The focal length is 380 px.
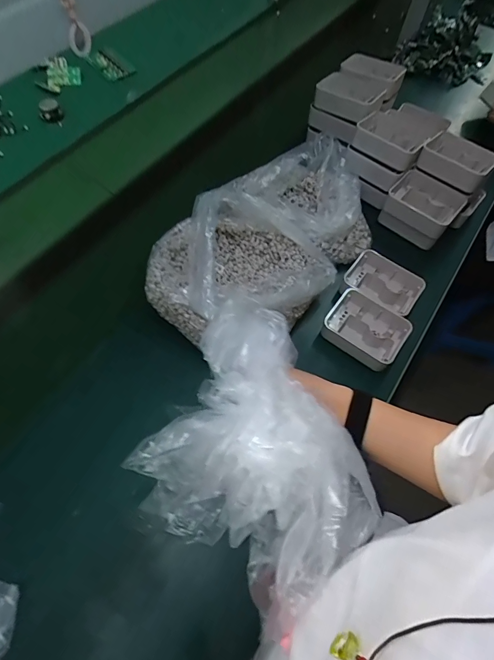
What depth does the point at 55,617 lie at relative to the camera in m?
0.458

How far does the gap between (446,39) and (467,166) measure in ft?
1.937

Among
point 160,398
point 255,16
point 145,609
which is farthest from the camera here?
point 255,16

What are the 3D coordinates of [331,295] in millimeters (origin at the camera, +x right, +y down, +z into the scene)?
(158, -63, 715)

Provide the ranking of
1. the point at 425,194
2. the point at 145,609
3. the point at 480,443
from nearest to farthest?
the point at 480,443 < the point at 145,609 < the point at 425,194

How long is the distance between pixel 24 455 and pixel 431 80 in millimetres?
1346

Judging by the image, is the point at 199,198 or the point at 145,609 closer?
the point at 145,609

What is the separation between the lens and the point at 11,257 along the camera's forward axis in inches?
30.51

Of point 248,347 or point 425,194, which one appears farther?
point 425,194

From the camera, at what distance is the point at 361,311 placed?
696 millimetres

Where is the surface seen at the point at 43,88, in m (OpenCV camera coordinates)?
(-0.494, -0.584, 0.934)

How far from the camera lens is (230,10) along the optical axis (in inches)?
47.45

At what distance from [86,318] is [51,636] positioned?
551mm

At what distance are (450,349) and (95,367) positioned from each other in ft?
4.042

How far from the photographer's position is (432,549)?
0.228 metres

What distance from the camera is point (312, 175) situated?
0.765 meters

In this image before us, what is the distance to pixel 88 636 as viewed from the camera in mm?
457

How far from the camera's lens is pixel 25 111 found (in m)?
0.886

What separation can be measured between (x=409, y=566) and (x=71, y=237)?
0.801 m

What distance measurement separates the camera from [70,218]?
78.9cm

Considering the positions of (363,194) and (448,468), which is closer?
(448,468)

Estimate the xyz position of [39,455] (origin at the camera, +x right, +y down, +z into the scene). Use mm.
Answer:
(-420, 254, 768)

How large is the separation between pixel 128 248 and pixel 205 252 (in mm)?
338
